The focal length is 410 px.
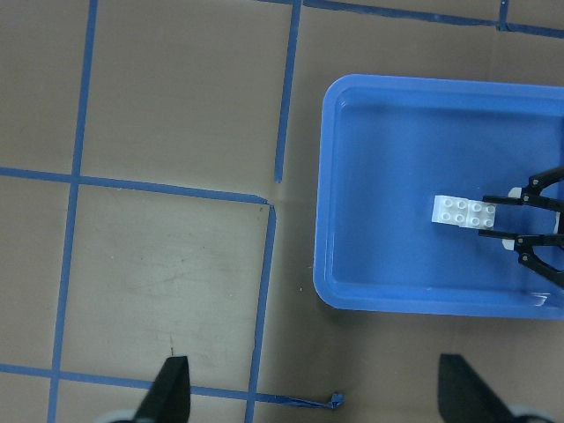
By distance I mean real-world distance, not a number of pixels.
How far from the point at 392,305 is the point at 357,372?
0.101m

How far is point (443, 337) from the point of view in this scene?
49.9cm

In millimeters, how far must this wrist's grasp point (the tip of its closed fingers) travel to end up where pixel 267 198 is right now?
343

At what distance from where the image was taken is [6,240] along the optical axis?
494 mm

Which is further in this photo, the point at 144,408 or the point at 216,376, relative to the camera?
the point at 216,376

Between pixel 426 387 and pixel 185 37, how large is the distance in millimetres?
514

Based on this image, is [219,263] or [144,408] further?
[219,263]

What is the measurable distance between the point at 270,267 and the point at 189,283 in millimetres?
100

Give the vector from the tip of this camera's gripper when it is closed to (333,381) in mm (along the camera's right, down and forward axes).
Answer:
(48, 148, 340)

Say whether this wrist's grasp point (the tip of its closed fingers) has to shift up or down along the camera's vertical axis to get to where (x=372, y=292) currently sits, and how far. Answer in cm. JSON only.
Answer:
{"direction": "down", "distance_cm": 3.7}

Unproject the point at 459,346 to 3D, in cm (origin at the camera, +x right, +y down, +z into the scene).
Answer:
(21.4, 16.3, 49.9)

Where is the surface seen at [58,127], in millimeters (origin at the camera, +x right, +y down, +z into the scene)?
(-271, -103, 490)

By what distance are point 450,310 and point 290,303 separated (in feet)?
0.608

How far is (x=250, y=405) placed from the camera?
0.500 metres

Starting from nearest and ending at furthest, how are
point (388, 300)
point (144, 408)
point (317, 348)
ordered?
point (144, 408)
point (388, 300)
point (317, 348)

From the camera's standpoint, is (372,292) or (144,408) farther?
(372,292)

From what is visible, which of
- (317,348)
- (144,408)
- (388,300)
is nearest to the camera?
(144,408)

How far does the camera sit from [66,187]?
1.615 feet

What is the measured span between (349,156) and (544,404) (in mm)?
390

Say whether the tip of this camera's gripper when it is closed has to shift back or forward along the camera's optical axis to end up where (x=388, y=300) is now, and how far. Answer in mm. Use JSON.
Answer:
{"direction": "forward", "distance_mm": 308}

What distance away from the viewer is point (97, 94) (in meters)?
0.489

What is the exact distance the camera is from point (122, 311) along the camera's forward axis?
49.7 cm

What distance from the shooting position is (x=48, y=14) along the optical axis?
1.595ft

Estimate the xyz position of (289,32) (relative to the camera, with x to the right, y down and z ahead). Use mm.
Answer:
(6, -216, 487)

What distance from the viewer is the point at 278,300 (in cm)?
49.7

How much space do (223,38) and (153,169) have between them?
0.178 m

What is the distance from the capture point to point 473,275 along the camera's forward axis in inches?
19.49
